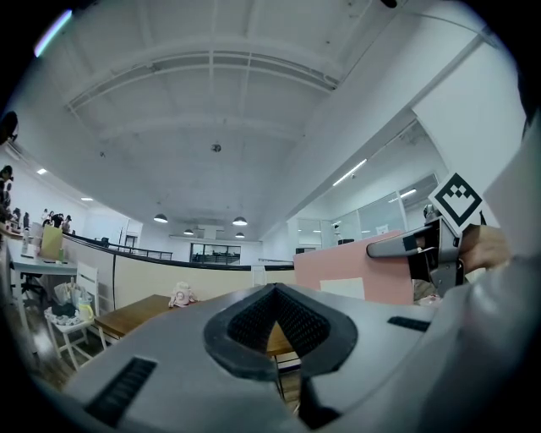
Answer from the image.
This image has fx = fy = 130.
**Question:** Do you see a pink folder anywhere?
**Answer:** yes

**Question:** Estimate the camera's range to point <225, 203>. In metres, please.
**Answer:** 5.20

